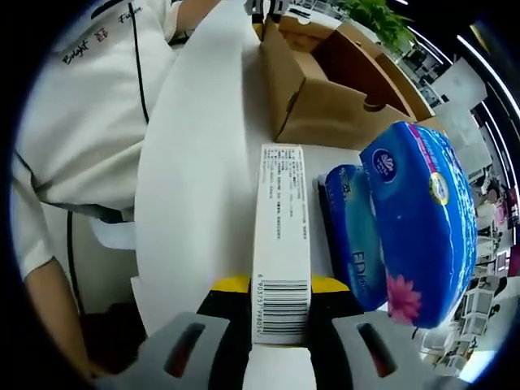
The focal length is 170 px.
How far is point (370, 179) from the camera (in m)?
0.111
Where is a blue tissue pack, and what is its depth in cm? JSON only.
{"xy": [354, 243], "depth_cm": 13.1}
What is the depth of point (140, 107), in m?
0.151
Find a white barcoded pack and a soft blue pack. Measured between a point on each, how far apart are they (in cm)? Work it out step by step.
White barcoded pack: at (280, 284), depth ≈ 8.0 cm
Soft blue pack: at (419, 187), depth ≈ 7.1 cm
Difference in the image plane ≈ 9.4 cm
Depth difference = 8.0 − 7.1 = 0.9 cm
Total distance = √(difference in the image plane² + depth difference²) = √(9.4² + 0.9²) = 9.4 cm
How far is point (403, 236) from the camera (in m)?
0.084
